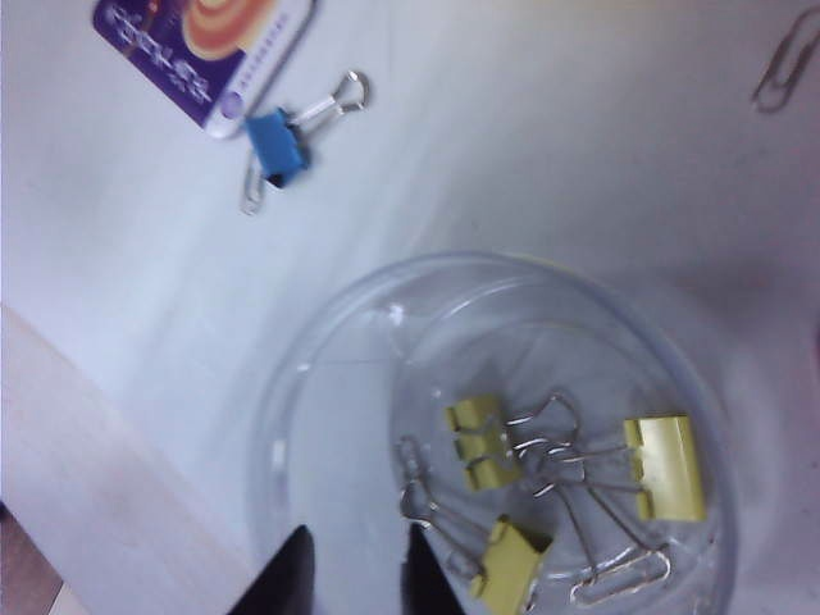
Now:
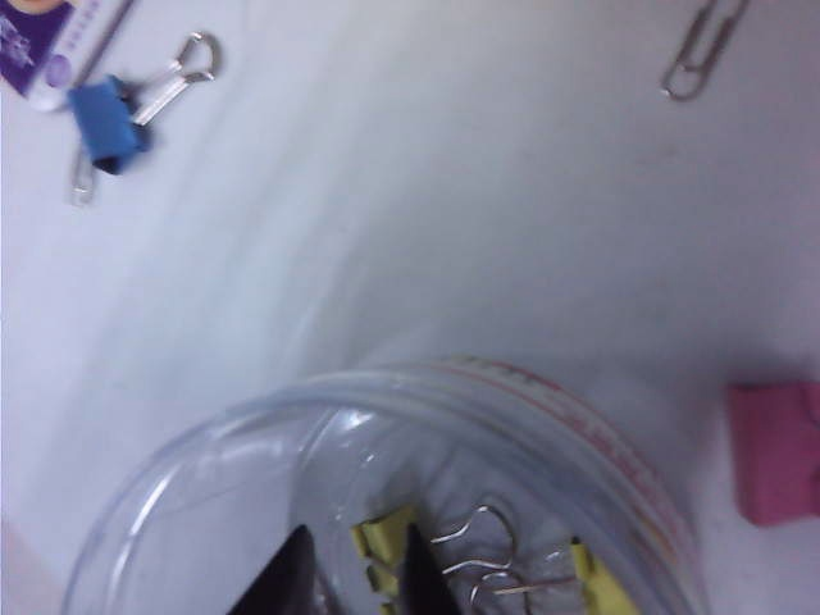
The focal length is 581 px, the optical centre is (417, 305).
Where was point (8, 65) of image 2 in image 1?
[189, 102]
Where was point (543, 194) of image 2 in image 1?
[650, 191]
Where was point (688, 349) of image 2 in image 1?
[779, 316]
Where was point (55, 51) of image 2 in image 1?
[230, 89]
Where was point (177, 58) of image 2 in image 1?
[333, 94]
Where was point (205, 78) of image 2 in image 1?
[357, 108]
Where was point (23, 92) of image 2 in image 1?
[202, 124]
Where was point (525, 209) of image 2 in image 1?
[634, 205]
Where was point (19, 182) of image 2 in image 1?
[198, 196]
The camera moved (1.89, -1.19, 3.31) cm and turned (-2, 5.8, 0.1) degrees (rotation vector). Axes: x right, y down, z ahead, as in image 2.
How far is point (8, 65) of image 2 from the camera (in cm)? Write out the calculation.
Same point in image 1: (189, 102)
Lens distortion: small
With the camera's turn undone = (189, 102) rotated by (2, -5.8, -0.1) degrees = (114, 69)
Disparity in x = 114 - 8 = 106 px
Pixels from centre = 114 - 417 = -303 px
Depth = (focal length * move right - pixels from centre * move ahead) / disparity = (581 * 1.89 - (-303) * 3.31) / 106 = (1098.09 - (-1002.93)) / 106 = 2101.02 / 106 = 19.8 cm
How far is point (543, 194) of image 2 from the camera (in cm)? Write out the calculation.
Same point in image 1: (650, 191)
Lens distortion: small
With the camera's turn undone = (650, 191) rotated by (2, -5.8, -0.1) degrees = (585, 174)
Disparity in x = 585 - 543 = 42 px
Pixels from centre = 585 - 417 = 168 px
Depth = (focal length * move right - pixels from centre * move ahead) / disparity = (581 * 1.89 - 168 * 3.31) / 42 = (1098.09 - 556.08) / 42 = 542.01 / 42 = 12.9 cm
